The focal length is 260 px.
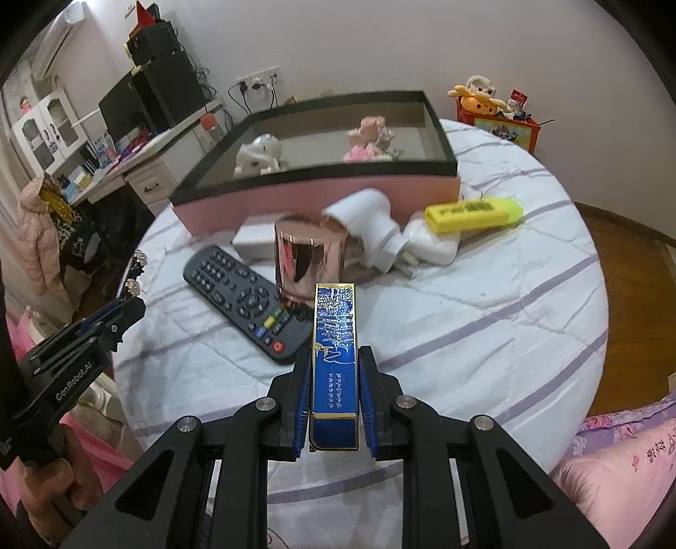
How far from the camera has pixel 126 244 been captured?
1254mm

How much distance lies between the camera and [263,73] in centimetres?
86.9

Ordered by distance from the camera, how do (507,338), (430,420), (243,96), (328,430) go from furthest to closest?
(243,96)
(507,338)
(328,430)
(430,420)

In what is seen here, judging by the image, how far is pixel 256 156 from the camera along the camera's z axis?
0.835 feet

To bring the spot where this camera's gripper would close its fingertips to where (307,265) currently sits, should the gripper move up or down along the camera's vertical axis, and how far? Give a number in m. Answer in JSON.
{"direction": "up", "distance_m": 0.050}

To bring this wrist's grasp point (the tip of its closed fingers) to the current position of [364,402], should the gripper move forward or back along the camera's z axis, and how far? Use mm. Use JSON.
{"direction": "back", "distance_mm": 44}

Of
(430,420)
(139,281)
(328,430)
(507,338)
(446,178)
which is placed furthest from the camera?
(139,281)

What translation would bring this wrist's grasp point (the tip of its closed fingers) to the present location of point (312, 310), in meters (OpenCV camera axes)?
(-0.014, -0.023, 0.041)

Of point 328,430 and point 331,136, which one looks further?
point 331,136

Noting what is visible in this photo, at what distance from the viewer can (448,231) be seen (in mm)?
168

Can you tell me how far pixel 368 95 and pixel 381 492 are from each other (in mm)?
433

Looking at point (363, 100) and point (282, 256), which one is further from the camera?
point (363, 100)

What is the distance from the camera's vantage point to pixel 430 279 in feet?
0.561

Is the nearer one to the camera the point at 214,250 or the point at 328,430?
the point at 328,430

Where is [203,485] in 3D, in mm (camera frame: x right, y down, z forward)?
(-38, 57, 53)

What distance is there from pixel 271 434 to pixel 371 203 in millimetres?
150

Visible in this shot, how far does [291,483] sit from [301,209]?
204mm

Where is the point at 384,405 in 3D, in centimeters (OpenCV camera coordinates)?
(1.6, 3.7, 7.6)

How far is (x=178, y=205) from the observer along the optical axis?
234 millimetres

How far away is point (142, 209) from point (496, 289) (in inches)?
79.55

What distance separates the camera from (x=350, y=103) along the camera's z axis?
1.027 ft

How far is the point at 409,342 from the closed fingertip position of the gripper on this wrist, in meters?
0.049

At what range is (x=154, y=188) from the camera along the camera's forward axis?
891 mm

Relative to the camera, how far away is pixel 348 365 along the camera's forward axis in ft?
0.334

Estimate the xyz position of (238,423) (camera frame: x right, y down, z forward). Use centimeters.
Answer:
(-2.8, 3.9, 6.6)

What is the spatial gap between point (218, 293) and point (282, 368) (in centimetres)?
8.2

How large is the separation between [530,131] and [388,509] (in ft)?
3.769
